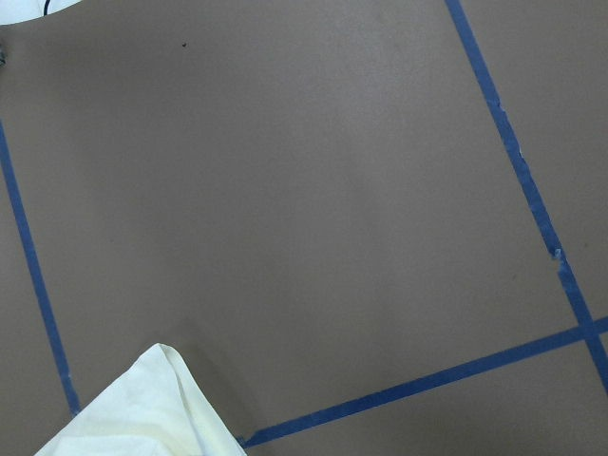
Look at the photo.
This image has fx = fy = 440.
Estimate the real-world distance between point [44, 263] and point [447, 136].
Estimated: 13.7 in.
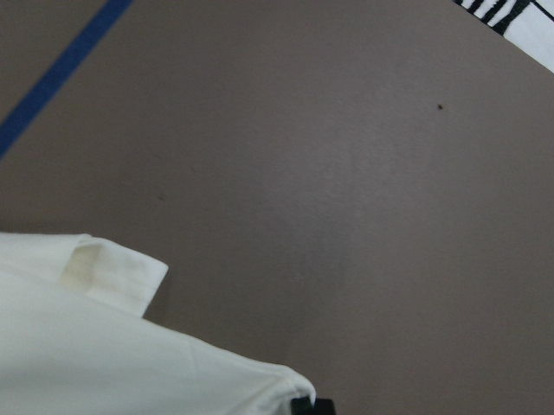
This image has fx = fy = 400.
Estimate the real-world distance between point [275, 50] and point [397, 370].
Estimated: 7.4 in.
